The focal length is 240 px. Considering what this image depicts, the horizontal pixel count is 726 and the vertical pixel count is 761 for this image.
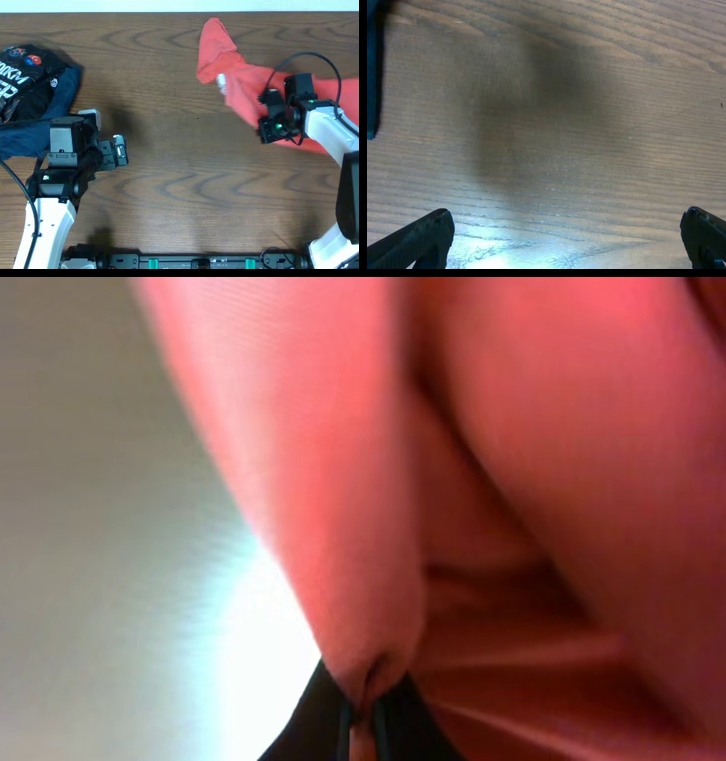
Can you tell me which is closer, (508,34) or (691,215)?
(691,215)

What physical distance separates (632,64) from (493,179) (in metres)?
0.177

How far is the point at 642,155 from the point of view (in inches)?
9.15

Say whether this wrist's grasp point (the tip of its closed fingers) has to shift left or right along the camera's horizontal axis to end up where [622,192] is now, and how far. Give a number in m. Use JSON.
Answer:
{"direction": "right", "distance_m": 0.064}

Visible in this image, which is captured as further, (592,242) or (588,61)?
(588,61)

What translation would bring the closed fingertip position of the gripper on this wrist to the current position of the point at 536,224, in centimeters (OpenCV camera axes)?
(-1.6, 4.5, 11.9)

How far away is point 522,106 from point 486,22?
87mm

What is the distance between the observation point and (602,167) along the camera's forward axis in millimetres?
227

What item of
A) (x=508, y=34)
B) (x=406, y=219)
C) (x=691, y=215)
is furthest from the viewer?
(x=508, y=34)

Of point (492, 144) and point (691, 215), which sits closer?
point (691, 215)

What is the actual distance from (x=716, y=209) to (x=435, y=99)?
29.1cm

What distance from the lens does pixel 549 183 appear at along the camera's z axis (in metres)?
0.219

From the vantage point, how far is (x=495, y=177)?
8.48 inches

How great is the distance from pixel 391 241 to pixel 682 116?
25.7 centimetres

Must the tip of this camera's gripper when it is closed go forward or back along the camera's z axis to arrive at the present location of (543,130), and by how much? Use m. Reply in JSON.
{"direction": "forward", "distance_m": 0.130}

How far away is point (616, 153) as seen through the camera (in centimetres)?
23.0

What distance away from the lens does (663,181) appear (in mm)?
231

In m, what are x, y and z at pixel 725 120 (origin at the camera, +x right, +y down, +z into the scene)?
(0.196, -0.015, 0.247)

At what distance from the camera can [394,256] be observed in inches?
2.69

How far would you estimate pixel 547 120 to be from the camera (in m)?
0.226

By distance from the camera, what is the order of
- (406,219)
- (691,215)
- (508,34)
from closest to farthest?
(691,215) → (406,219) → (508,34)

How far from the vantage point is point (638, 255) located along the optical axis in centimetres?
22.0

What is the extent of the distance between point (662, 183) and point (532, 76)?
16.5 cm

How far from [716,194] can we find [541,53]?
229 millimetres

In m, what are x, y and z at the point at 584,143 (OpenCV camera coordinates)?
(0.036, 0.008, 0.228)

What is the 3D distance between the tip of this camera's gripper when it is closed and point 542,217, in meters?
0.127

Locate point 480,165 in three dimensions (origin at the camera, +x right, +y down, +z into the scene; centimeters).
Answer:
(-5.6, 2.7, 21.5)
